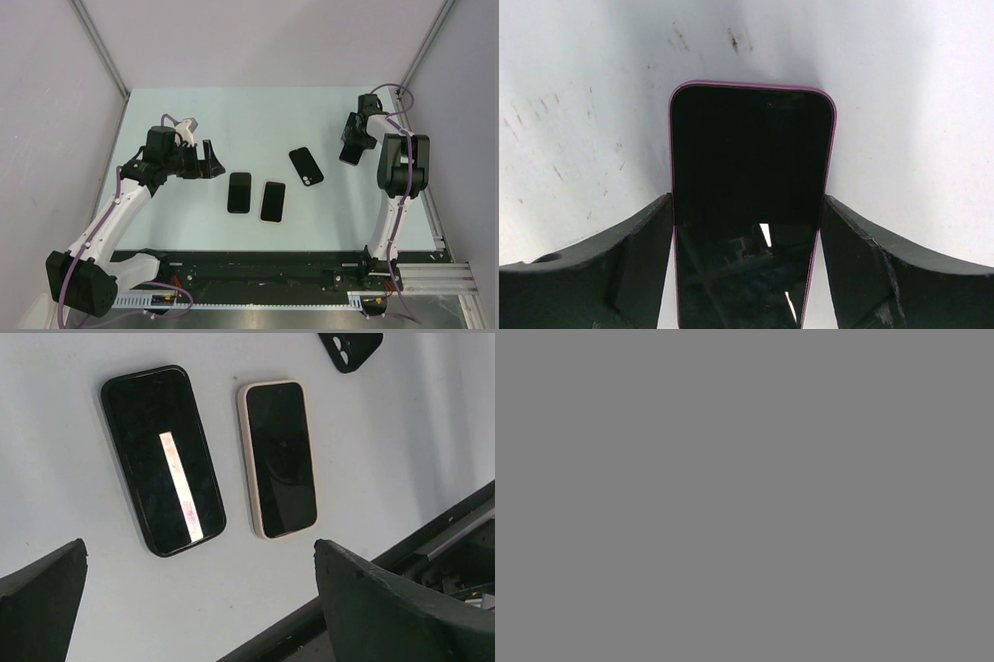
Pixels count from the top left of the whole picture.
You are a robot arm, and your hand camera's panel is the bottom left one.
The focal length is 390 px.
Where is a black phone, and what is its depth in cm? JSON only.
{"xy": [163, 459], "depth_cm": 31.9}
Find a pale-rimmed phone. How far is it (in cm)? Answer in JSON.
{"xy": [279, 457], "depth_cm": 37.5}
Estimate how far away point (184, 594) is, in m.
0.350
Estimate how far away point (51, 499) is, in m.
0.290
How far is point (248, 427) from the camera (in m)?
0.354
